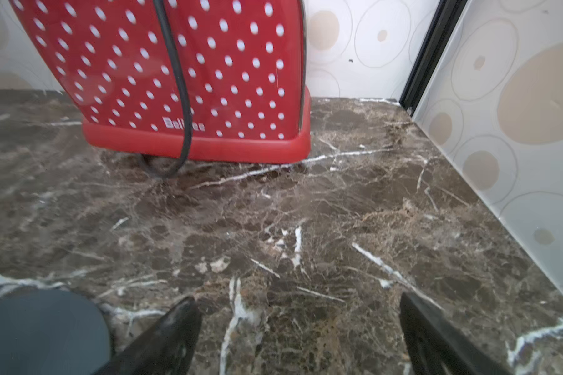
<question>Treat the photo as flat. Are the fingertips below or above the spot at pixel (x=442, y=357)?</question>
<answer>above</answer>
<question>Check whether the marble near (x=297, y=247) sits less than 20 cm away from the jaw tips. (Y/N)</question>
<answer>Y</answer>
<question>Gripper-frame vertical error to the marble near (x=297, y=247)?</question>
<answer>5.0 cm down</answer>
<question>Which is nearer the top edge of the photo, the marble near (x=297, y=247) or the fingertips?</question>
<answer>the marble near (x=297, y=247)</answer>
